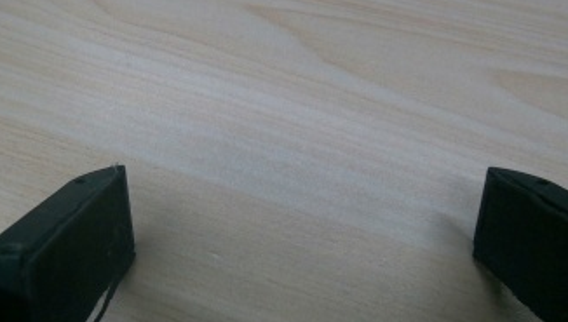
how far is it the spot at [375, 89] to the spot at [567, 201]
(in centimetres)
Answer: 6.6 centimetres.
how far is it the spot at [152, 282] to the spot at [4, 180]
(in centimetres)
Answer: 5.5 centimetres.
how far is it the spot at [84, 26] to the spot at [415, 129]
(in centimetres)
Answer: 12.0 centimetres.
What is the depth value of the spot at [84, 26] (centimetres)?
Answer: 13.3 centimetres.
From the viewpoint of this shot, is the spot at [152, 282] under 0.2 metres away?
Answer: Yes.
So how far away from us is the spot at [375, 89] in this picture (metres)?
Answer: 0.124 metres.
